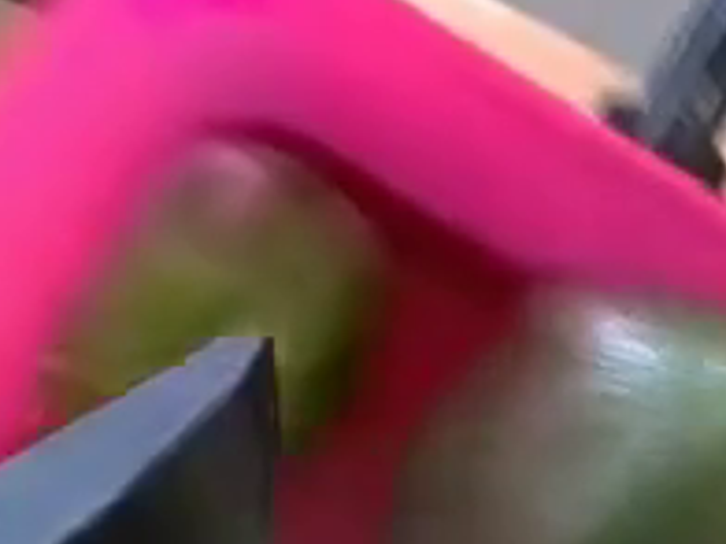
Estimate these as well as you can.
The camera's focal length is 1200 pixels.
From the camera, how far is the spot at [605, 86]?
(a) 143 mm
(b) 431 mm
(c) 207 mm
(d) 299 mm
c
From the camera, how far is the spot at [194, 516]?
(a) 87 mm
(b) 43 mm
a
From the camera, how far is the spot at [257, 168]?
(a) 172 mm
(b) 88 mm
a
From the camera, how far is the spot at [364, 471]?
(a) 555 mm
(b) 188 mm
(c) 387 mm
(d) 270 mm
b
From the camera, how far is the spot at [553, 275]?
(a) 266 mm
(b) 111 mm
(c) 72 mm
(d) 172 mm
d
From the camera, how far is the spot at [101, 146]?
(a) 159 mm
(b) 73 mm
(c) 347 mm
a
